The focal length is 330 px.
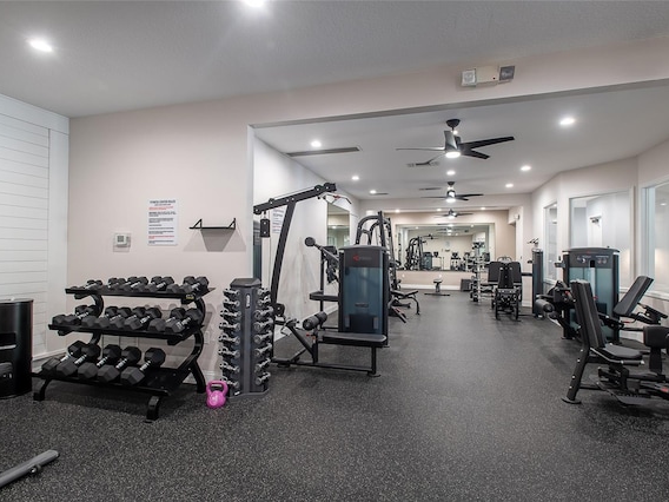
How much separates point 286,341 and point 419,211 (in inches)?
284

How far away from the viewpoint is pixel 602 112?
131 inches

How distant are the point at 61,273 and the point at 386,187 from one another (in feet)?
19.7

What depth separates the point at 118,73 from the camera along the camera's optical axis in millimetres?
2786

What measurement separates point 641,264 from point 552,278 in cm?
198

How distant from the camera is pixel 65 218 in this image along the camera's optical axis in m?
3.69

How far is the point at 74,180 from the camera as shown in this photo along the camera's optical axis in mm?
3685

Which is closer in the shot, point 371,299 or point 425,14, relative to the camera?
point 425,14

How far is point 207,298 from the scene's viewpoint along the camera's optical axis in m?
3.21

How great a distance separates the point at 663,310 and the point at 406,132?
13.1 ft

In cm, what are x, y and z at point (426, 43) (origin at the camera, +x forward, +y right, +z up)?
(231, 65, 145)

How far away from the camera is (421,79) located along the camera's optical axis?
8.79 feet

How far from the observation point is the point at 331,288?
7067mm

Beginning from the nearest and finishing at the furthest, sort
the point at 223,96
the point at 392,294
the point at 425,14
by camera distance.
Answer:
the point at 425,14
the point at 223,96
the point at 392,294

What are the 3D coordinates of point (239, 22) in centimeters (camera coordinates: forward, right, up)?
(215, -60, 145)

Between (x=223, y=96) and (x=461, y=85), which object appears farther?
(x=223, y=96)

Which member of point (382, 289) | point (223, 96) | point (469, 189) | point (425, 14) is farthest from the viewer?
point (469, 189)

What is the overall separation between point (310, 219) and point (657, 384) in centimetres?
477

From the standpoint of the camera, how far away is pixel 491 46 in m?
2.32

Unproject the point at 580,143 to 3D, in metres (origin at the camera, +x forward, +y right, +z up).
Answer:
(4.30, 3.23, 1.42)

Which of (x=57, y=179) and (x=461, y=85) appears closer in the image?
(x=461, y=85)

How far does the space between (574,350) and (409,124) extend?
11.4 feet

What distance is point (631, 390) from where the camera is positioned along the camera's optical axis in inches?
100
